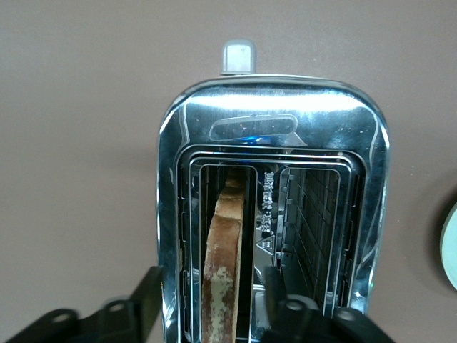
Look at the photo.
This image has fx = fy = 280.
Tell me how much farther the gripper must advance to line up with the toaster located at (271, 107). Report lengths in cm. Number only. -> 0.9
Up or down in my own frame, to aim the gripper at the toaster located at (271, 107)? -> up
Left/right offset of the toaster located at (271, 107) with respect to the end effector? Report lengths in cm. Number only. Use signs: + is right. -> +3.5
